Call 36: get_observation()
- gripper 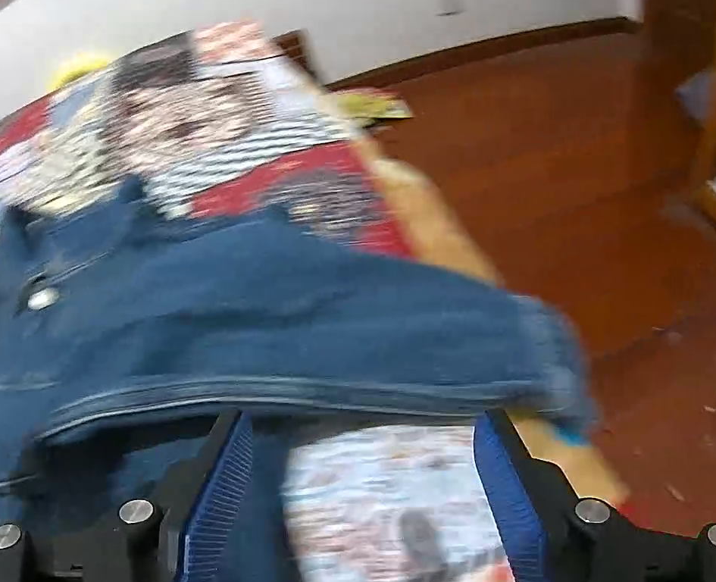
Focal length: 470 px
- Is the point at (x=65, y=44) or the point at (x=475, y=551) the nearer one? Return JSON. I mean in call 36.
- {"value": "point at (x=475, y=551)"}
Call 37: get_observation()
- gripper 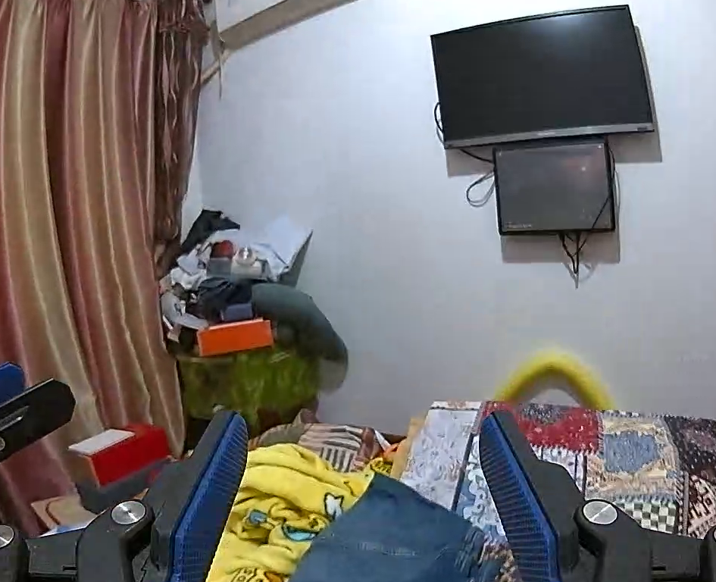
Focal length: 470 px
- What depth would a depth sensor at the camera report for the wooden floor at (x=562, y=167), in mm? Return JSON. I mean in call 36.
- {"value_mm": 1123}
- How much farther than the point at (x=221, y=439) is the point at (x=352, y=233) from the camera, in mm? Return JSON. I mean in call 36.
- {"value_mm": 226}
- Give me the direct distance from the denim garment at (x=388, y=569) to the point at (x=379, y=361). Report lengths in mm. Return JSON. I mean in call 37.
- {"value_mm": 1336}
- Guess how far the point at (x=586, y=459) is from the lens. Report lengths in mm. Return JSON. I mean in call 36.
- {"value_mm": 240}
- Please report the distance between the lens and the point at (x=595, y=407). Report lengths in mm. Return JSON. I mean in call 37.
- {"value_mm": 1388}
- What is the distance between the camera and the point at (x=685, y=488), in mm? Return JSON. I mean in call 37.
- {"value_mm": 544}
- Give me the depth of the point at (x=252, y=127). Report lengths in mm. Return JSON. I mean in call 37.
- {"value_mm": 1950}
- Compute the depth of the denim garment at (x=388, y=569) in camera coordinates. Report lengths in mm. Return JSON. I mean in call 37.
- {"value_mm": 461}
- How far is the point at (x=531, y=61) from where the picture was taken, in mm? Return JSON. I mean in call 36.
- {"value_mm": 1506}
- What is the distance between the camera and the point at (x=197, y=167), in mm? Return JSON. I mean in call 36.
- {"value_mm": 486}
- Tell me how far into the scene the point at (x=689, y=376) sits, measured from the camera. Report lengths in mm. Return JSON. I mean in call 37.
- {"value_mm": 1219}
